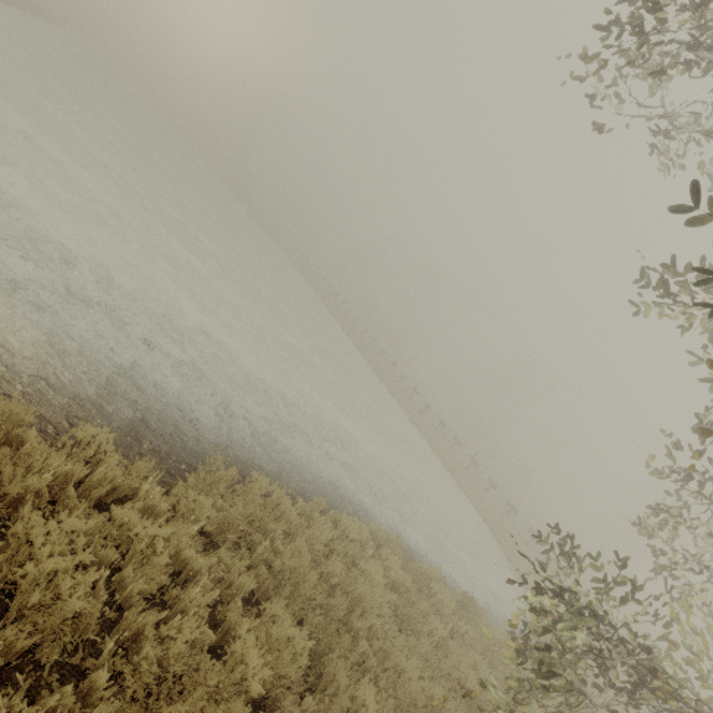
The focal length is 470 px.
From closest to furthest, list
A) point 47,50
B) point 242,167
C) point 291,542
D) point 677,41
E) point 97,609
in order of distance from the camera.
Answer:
1. point 97,609
2. point 677,41
3. point 291,542
4. point 47,50
5. point 242,167

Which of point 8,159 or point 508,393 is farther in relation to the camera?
point 508,393

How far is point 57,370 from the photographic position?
6643mm

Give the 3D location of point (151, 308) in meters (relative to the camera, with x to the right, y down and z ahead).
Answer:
(-4.60, -1.05, 11.28)

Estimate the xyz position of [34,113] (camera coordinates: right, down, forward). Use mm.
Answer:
(-11178, -8463, 18106)

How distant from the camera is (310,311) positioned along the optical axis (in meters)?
33.7

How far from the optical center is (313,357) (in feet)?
72.8

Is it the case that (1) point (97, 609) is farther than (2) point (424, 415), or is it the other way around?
(2) point (424, 415)

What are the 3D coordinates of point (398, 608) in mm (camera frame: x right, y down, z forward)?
(748, 4370, 7897)

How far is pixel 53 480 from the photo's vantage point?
4.87 meters

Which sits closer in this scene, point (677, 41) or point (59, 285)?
point (677, 41)

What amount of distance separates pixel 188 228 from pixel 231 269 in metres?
2.68

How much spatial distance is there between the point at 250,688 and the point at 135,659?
0.98 meters

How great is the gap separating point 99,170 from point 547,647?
68.0 feet

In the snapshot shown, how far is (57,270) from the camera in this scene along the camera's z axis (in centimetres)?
917

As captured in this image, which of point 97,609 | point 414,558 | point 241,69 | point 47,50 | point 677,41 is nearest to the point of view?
point 97,609

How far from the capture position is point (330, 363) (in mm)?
24651

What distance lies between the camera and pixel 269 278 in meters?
30.8

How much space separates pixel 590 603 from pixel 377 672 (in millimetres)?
2870

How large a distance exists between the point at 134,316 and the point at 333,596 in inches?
271

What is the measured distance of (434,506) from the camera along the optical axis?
690 inches
